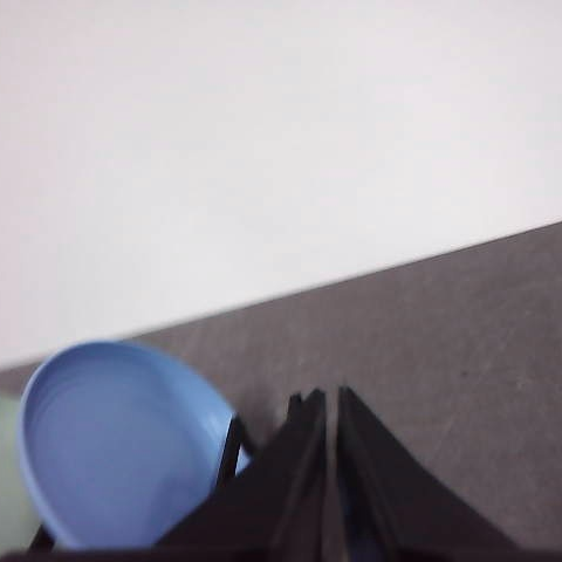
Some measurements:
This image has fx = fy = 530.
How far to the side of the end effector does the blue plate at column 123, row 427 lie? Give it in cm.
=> 15.1cm left
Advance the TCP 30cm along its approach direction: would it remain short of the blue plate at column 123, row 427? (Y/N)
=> N
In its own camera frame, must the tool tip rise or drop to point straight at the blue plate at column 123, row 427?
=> Down
